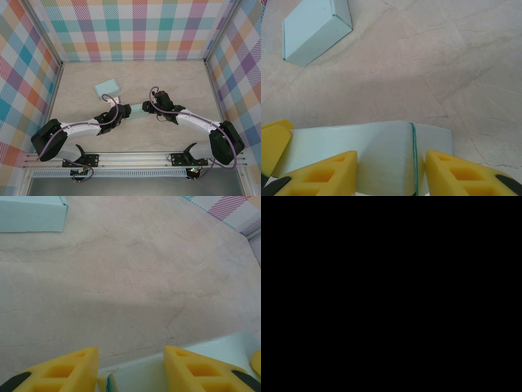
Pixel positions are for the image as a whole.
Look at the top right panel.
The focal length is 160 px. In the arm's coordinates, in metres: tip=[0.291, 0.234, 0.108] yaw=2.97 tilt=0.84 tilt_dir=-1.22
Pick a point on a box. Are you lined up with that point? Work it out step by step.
Box: pixel (383, 147)
Spot straight below the gripper: (392, 158)
Error right in the picture ~ -0.002 m
Error up in the picture ~ 0.007 m
Picture right, in the arm's axes = (cos(yaw), sin(yaw)) = (cos(2.97), sin(2.97)) = (-0.985, 0.171)
Picture up, in the arm's axes = (-sin(yaw), cos(yaw)) = (-0.171, -0.985)
Move = error right * picture right + error up * picture up = -0.002 * (-0.985, 0.171) + 0.007 * (-0.171, -0.985) = (0.001, -0.007) m
Target = tip + move = (0.291, 0.234) + (0.001, -0.007) = (0.292, 0.227) m
Distance to move = sqrt(0.001**2 + (-0.007)**2) = 0.007 m
Lined up (within 0.02 m)? 0.007 < 0.02, so yes
